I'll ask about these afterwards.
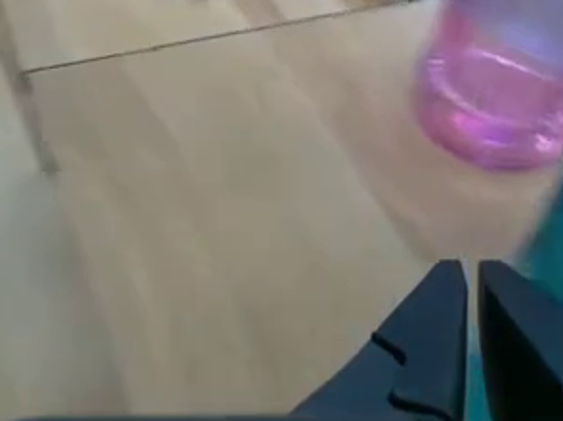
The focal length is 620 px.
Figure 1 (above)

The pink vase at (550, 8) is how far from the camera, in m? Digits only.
0.166
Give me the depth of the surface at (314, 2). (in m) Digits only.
0.350
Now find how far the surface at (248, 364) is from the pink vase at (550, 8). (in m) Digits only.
0.130
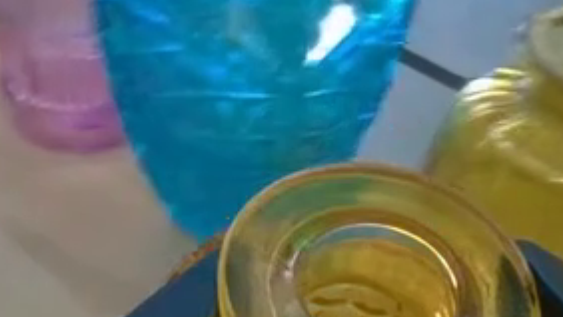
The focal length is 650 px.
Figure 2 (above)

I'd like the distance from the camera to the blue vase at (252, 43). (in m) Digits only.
0.159
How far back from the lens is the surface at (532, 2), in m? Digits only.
2.172
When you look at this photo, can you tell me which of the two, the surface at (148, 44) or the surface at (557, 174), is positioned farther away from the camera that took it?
surface at (148, 44)
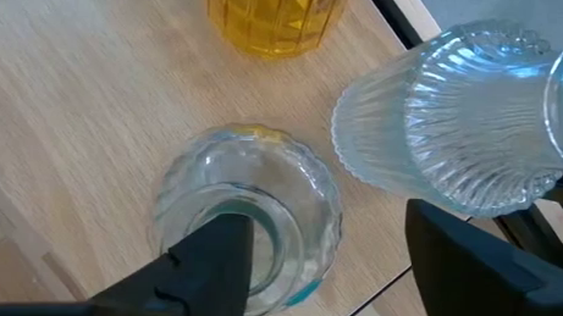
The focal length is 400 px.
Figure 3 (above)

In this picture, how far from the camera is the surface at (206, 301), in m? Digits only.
0.068
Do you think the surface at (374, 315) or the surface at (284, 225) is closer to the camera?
surface at (284, 225)
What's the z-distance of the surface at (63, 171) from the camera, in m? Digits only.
0.185
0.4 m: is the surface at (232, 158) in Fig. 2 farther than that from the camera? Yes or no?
no
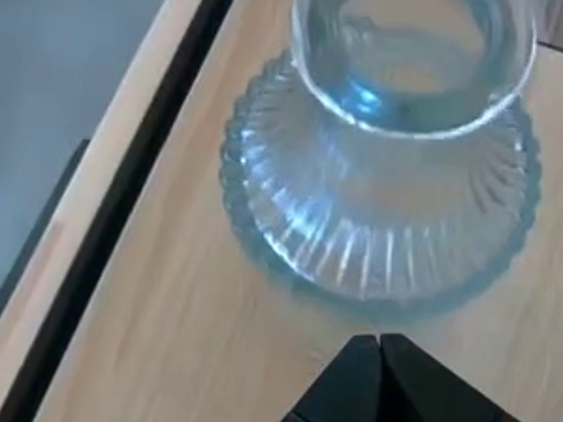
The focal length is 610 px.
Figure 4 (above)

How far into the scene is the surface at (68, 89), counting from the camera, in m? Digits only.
1.229
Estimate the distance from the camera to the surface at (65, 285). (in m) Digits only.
0.218
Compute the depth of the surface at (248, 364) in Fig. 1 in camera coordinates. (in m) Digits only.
0.168
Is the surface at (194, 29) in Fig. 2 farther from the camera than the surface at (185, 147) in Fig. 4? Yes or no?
no
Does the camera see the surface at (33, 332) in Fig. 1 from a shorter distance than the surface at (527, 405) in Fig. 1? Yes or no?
no
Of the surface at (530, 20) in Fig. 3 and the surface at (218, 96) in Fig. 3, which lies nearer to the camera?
surface at (218, 96) in Fig. 3
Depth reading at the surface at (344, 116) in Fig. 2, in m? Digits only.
0.181
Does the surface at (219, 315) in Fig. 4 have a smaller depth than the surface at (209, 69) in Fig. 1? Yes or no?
yes
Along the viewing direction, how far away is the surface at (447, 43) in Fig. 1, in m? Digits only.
0.199
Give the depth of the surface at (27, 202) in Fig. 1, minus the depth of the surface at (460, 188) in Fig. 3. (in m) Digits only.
0.151
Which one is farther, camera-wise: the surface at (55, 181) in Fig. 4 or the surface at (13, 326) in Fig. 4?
surface at (55, 181) in Fig. 4
